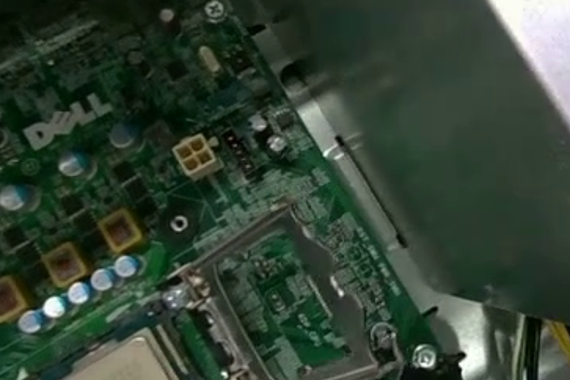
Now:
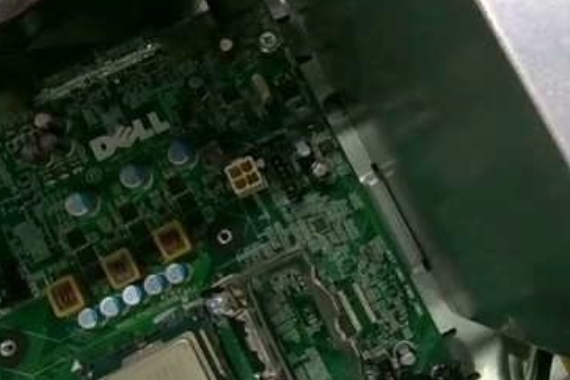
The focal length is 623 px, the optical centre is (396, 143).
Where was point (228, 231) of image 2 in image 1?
[183, 217]
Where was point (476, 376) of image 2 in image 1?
[462, 355]
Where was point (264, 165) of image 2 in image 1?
[218, 143]
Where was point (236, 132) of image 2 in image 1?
[185, 110]
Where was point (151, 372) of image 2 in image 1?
[105, 376]
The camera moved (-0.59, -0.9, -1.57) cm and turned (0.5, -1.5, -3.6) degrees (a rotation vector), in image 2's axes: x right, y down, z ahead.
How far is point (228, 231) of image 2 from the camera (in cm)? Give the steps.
In image 1: (183, 217)
Lens distortion: small
Corrected for the turn = (183, 217) rotated by (-0.5, 1.5, 3.6) degrees = (197, 209)
Parallax in x = 197 - 228 = -31 px
Pixels from centre = 197 - 396 = -199 px
Depth = (focal length * move right - pixels from centre * move ahead) / parallax = (623 * (-0.59) - (-199) * (-1.57)) / (-31) = (-367.57 - 312.43) / (-31) = -680 / (-31) = 21.9 cm
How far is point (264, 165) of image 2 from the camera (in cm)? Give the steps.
In image 1: (218, 143)
Lens distortion: small
Corrected for the turn = (218, 143) rotated by (-0.5, 1.5, 3.6) degrees = (236, 138)
Parallax in x = 236 - 264 = -28 px
Pixels from centre = 236 - 396 = -160 px
Depth = (focal length * move right - pixels from centre * move ahead) / parallax = (623 * (-0.59) - (-160) * (-1.57)) / (-28) = (-367.57 - 251.2) / (-28) = -618.77 / (-28) = 22.1 cm
